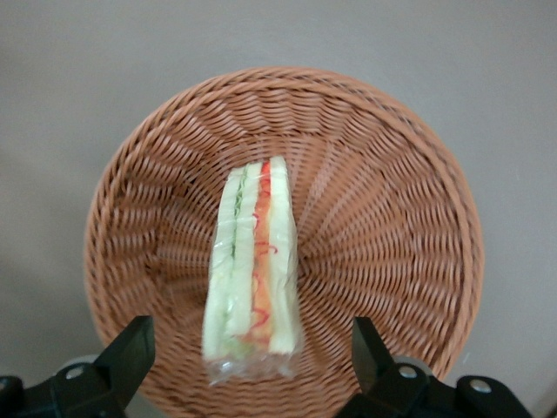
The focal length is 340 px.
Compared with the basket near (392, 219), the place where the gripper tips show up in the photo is lower.
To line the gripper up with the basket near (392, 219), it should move 10.6 cm to the right and 2.8 cm up.
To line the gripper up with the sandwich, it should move 0.4 cm to the left and 1.2 cm up.
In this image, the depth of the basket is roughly 28.2 cm.
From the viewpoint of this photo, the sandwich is 20.0 cm away.
